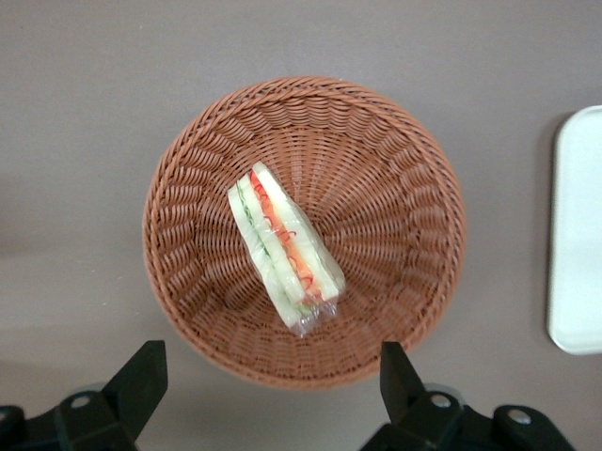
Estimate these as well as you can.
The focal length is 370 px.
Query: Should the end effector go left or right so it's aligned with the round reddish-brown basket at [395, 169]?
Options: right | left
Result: right
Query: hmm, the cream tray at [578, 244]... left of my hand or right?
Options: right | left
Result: right
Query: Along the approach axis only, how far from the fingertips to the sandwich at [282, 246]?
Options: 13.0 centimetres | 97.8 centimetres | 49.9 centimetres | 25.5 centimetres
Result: 13.0 centimetres
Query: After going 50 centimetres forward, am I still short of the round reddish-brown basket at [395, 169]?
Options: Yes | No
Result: No
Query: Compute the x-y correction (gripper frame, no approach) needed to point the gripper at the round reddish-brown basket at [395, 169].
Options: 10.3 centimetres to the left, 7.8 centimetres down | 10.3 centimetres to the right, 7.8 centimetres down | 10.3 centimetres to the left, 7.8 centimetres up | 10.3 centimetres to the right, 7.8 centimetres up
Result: 10.3 centimetres to the right, 7.8 centimetres up
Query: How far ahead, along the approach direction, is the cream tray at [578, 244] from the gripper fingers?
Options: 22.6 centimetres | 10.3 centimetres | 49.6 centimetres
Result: 22.6 centimetres
